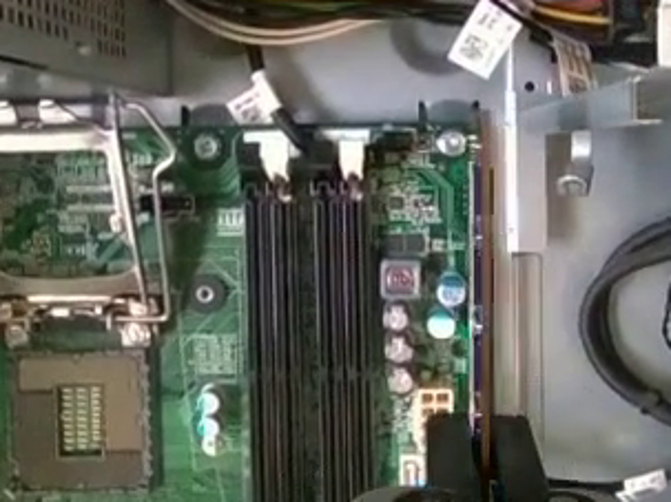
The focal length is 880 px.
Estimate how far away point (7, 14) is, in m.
0.159
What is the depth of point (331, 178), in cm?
24.8
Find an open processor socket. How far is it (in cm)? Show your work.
Pixel: (65, 408)
Endpoints: (80, 355), (83, 490)
Apparent size = √((83 − 80)² + (490 − 355)²) = 135 px
True size ≈ 4.0 cm
Distance from the camera = focal length × true size / apparent size = 880 × 4.0 / 135 = 26.1 cm
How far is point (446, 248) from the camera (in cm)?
25.9
